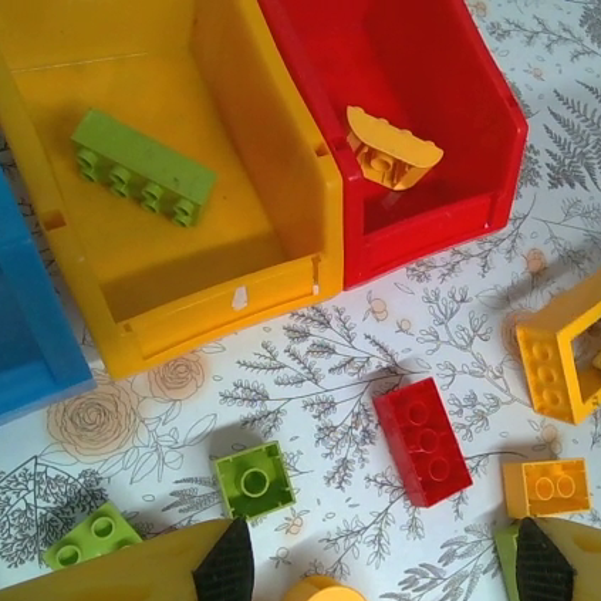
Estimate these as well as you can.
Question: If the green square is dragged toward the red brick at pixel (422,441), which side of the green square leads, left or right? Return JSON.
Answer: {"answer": "right"}

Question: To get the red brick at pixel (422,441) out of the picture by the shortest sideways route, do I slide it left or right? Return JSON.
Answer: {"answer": "right"}

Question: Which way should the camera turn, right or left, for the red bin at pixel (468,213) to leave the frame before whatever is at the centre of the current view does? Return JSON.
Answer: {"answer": "left"}

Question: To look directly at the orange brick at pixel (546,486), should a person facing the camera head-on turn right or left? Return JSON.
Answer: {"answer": "left"}

